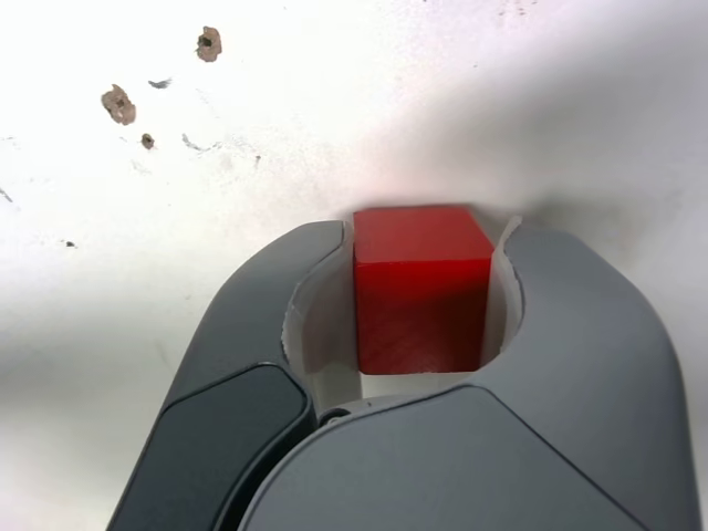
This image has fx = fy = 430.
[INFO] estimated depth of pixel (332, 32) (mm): 136
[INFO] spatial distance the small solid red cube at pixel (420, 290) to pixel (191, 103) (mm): 101
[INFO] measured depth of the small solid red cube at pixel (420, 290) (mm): 116
